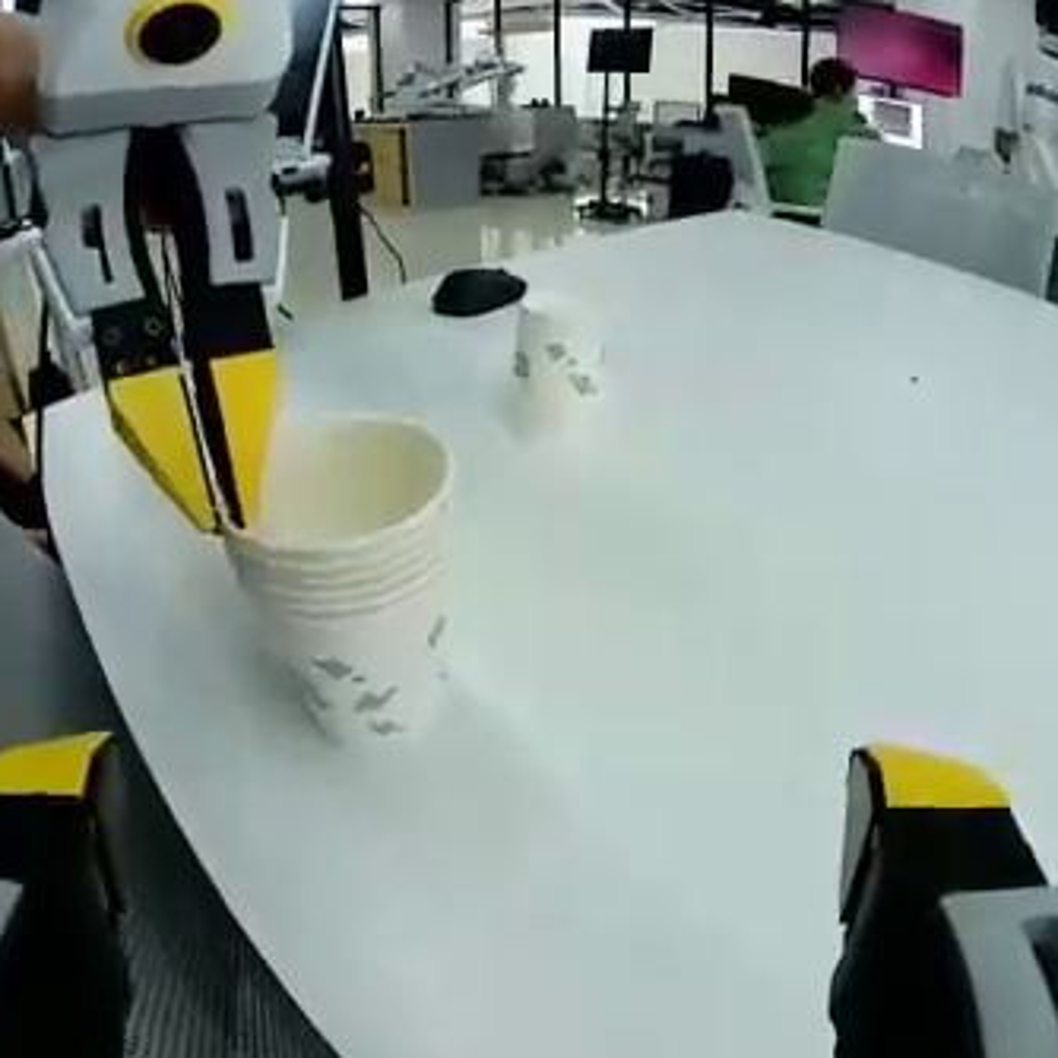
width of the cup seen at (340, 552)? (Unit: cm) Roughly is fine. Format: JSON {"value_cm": 6}
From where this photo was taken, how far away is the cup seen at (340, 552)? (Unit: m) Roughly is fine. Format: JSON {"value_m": 0.17}
